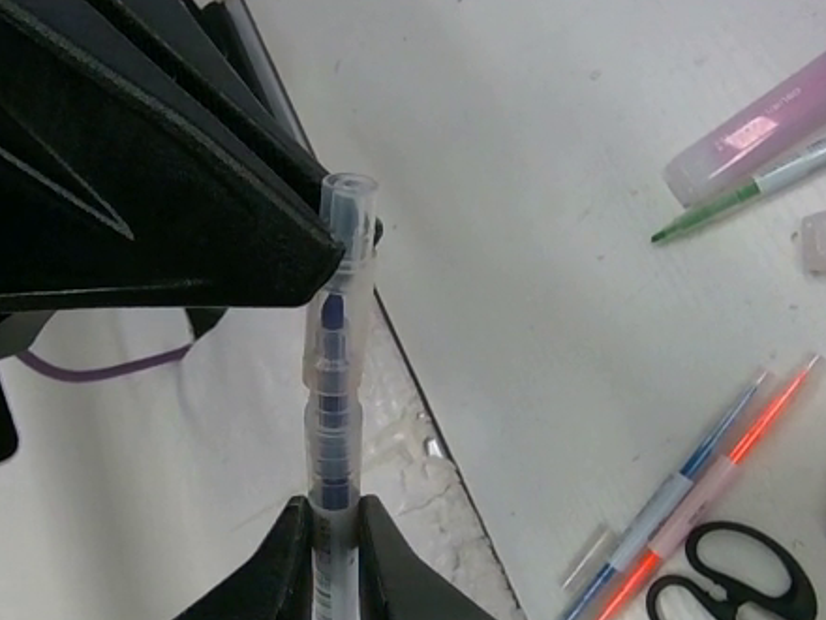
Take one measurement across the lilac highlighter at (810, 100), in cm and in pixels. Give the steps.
True span ≈ 2.3 cm
Endpoints: (793, 76), (825, 122)
Apparent span = sqrt((825 - 793)^2 + (122 - 76)^2) = 56 px
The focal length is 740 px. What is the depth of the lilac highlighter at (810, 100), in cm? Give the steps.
Depth = focal length * true span / apparent span = 740 * 2.3 / 56 = 30.4 cm
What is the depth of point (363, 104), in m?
0.42
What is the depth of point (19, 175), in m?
0.12
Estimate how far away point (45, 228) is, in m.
0.12
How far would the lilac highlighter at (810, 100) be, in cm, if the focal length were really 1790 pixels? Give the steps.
Depth = focal length * true span / apparent span = 1790 * 2.3 / 56 = 73.5 cm
